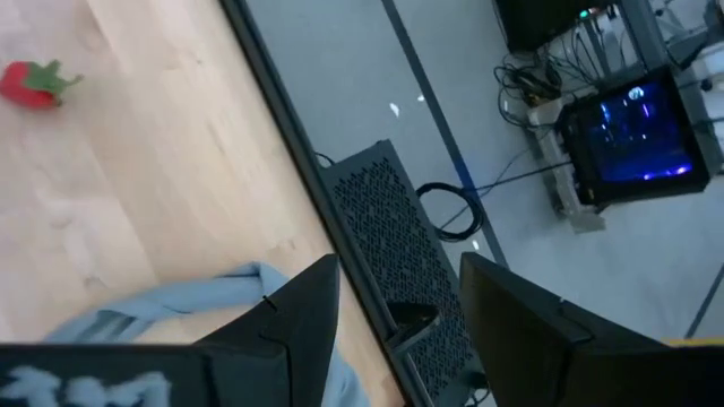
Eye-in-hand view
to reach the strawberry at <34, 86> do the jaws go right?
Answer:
No.
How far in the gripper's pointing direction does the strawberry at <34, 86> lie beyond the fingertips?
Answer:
18.4cm or so.
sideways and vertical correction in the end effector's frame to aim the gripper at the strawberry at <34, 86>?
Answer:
The gripper should go 25.2cm to the left and 4.4cm up.
